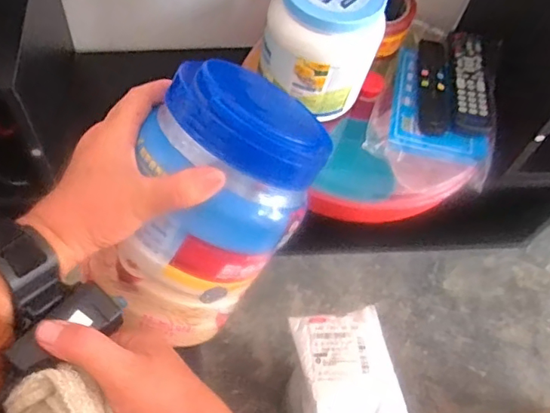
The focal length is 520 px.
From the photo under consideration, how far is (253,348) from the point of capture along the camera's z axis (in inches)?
33.26

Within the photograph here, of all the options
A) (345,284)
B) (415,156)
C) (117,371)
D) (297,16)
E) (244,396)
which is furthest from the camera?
(345,284)

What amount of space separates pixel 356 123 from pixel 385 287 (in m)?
0.317

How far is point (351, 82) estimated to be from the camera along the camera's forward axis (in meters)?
0.692

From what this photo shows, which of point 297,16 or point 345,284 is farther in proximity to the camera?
point 345,284

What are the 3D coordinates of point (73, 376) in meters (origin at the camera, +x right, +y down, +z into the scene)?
(-0.115, 0.097, 0.278)

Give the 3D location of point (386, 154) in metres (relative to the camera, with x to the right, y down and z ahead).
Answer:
(0.144, -0.066, 0.716)

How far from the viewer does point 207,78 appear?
356 millimetres

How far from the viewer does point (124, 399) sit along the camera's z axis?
277 millimetres

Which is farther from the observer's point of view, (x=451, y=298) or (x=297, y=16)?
(x=451, y=298)

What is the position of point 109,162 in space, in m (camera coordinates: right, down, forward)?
(-0.108, -0.029, 0.331)

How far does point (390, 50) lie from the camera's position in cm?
78.6

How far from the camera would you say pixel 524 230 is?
0.978m

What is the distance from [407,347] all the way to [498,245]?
0.269 meters

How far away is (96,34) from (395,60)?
0.471 meters

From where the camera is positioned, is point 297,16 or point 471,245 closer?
point 297,16

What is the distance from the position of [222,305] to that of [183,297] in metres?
0.041

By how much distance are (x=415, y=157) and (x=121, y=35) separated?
51.0 centimetres

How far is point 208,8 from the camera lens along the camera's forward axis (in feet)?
2.832

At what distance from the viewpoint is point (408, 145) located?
2.362 feet

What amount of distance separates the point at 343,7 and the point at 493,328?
60.5 centimetres

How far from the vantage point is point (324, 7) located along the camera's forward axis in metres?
0.619

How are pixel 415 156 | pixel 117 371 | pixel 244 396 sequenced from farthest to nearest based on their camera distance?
pixel 244 396 > pixel 415 156 > pixel 117 371
